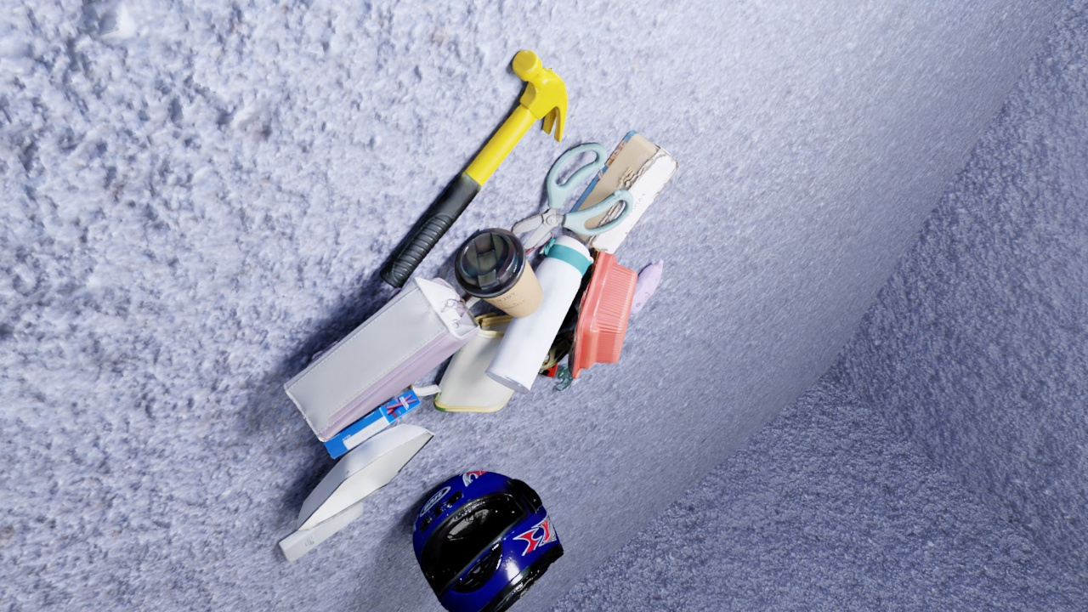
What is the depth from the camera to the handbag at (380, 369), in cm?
90.7
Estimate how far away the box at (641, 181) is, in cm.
110.7
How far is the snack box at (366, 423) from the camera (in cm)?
101.3
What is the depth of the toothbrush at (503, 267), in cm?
106.6
